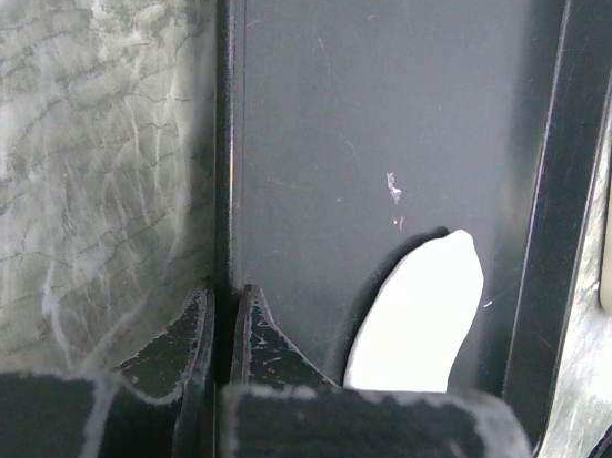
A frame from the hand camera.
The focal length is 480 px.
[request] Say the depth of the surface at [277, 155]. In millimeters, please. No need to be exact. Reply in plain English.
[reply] The z-distance from the camera to the surface at [277, 155] is 160 mm.
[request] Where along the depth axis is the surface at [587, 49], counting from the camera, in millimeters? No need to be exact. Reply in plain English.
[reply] The camera is separated from the surface at [587, 49] by 268 mm.
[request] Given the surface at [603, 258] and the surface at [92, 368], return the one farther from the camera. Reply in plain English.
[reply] Checking the surface at [603, 258] against the surface at [92, 368], the farther from the camera turns out to be the surface at [603, 258].
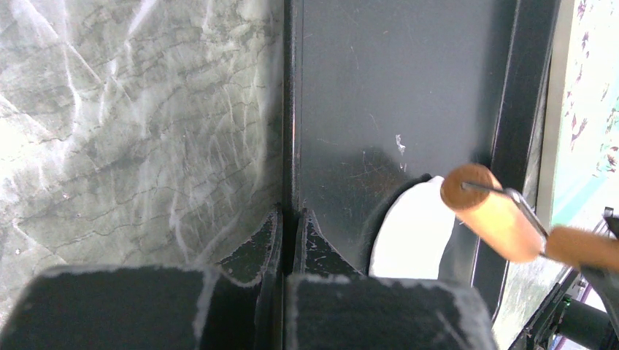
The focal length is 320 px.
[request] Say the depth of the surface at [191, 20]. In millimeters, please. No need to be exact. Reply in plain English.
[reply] The z-distance from the camera to the surface at [191, 20] is 116 mm.
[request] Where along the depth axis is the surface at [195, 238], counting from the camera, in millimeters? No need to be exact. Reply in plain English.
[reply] The camera is separated from the surface at [195, 238] by 134 mm.
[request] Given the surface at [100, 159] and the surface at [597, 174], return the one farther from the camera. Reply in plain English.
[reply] Checking the surface at [100, 159] against the surface at [597, 174], the farther from the camera turns out to be the surface at [597, 174].
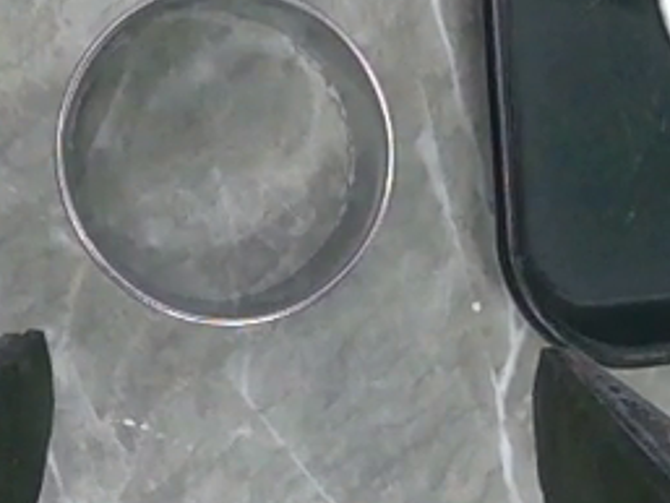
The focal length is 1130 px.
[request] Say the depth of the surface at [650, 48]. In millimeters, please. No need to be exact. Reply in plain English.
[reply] The z-distance from the camera to the surface at [650, 48] is 328 mm.
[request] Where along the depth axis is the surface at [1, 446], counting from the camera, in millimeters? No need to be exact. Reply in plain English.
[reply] The camera is separated from the surface at [1, 446] by 127 mm.
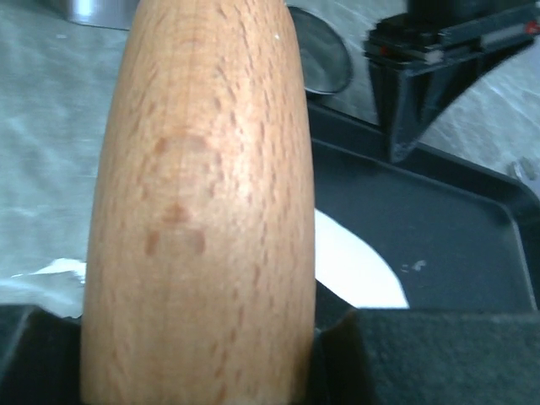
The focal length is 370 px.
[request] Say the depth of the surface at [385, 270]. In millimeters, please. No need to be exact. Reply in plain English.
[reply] The z-distance from the camera to the surface at [385, 270] is 271 mm.
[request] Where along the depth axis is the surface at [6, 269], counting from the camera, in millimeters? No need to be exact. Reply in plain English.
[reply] The camera is separated from the surface at [6, 269] by 171 mm.
